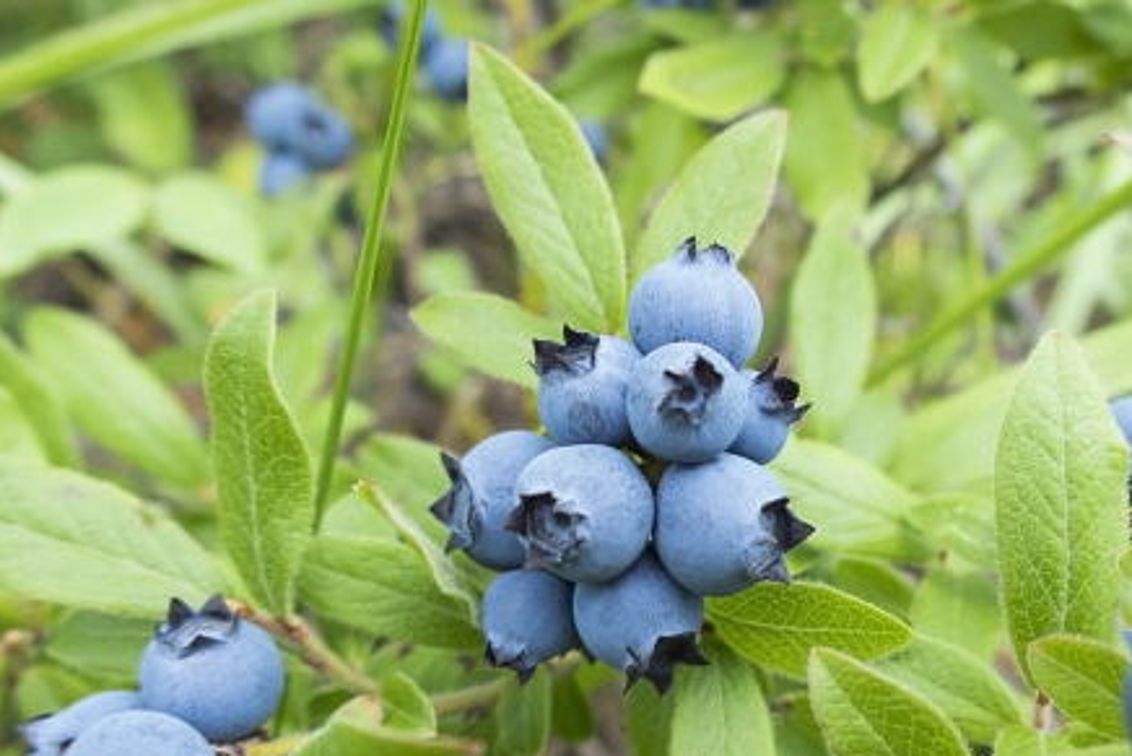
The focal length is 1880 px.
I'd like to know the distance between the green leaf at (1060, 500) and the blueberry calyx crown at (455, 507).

0.04 m

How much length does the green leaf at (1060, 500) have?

0.02 m

